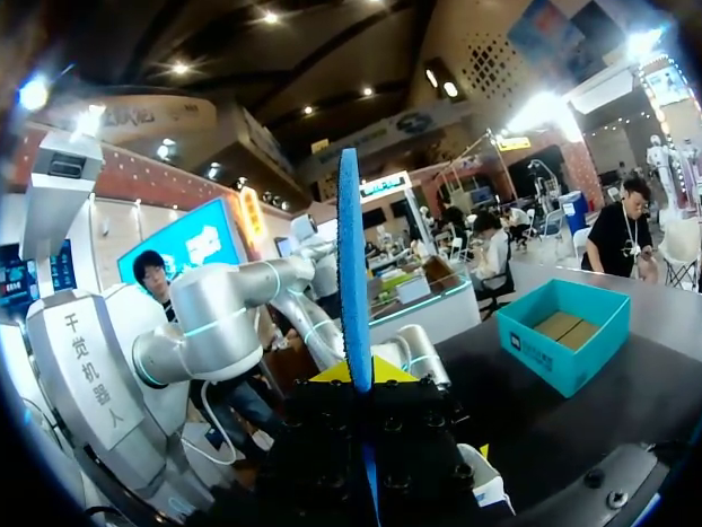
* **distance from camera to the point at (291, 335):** 206.2 centimetres
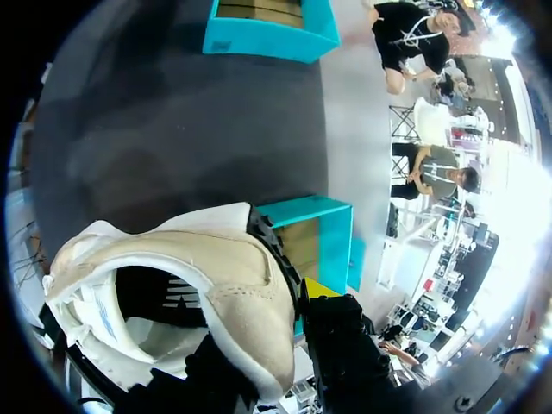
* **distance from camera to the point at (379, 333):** 388.9 centimetres
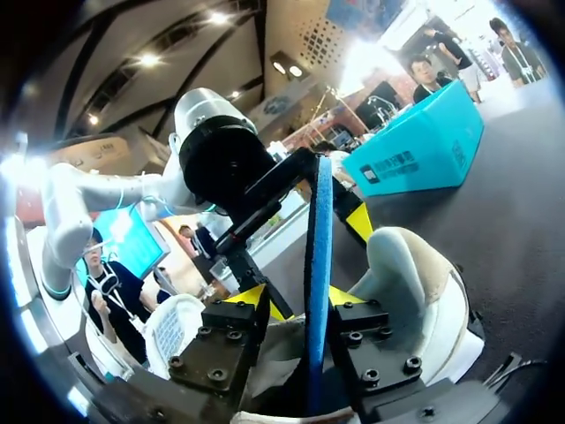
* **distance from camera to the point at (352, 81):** 457.5 centimetres
